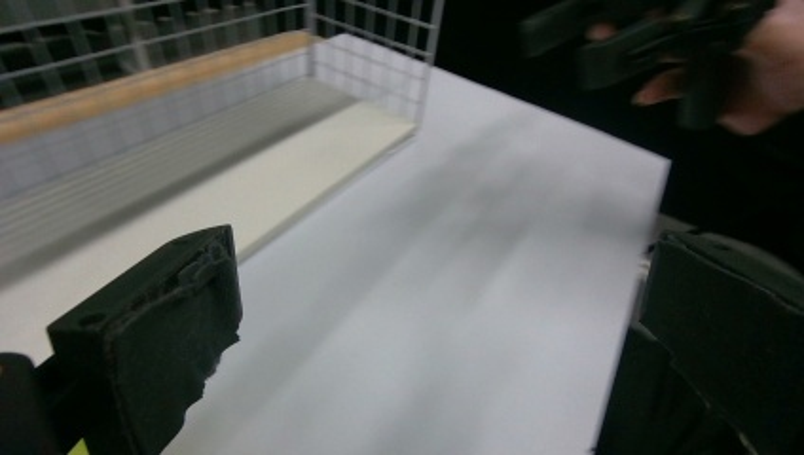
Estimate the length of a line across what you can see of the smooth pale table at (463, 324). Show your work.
Actual size ≈ 25.4 cm
Edges: (268, 248), (609, 381)
Size in the image = √((609 - 268)² + (381 - 248)²) = 366 px
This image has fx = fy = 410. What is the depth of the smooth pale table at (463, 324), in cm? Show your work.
Depth = focal length × actual size / size in the image = 410 × 25.4 / 366 = 28.5 cm
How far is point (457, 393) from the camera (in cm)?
24.8
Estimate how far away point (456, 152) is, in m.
0.44
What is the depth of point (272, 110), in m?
0.43
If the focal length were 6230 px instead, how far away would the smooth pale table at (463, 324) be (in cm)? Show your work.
Depth = focal length × actual size / size in the image = 6230 × 25.4 / 366 = 432.4 cm
